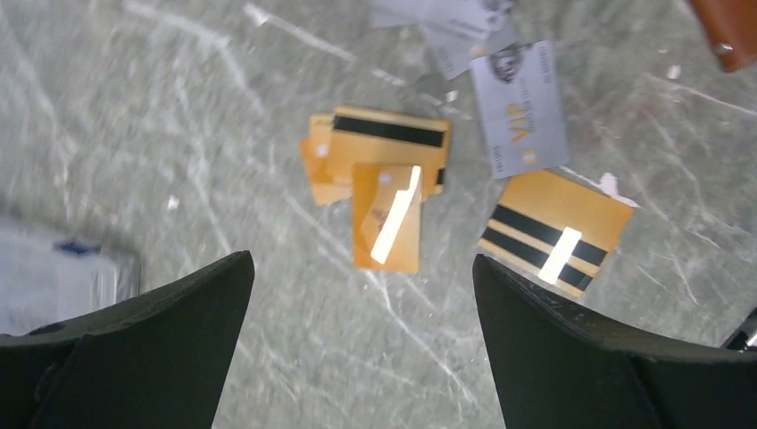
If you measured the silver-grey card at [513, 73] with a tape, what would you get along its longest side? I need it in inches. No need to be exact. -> 3 inches.
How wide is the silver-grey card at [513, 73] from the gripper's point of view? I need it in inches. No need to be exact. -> 2 inches.
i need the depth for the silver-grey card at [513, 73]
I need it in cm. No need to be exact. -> 27 centimetres.
